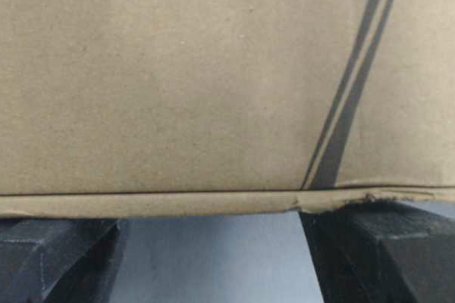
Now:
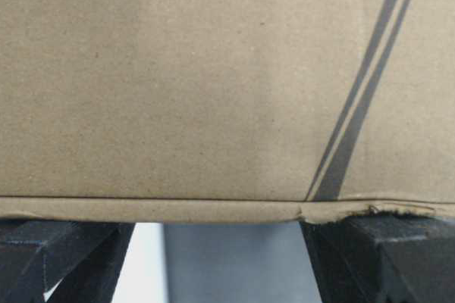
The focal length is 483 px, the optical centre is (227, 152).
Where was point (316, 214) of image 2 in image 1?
moved
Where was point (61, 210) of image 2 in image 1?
moved
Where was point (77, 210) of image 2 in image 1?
moved
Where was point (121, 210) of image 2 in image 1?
moved
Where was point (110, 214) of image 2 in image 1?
moved
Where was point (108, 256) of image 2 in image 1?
on the gripper
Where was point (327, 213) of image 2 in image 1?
moved
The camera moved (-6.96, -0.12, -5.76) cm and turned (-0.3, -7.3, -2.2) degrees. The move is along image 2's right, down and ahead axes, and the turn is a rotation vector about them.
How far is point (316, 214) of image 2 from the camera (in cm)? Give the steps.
Match in image 1: it moved, so can't triangulate
Depth ≈ 10.5 cm
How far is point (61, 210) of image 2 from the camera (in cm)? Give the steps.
Match in image 1: it moved, so can't triangulate
Depth ≈ 10.3 cm
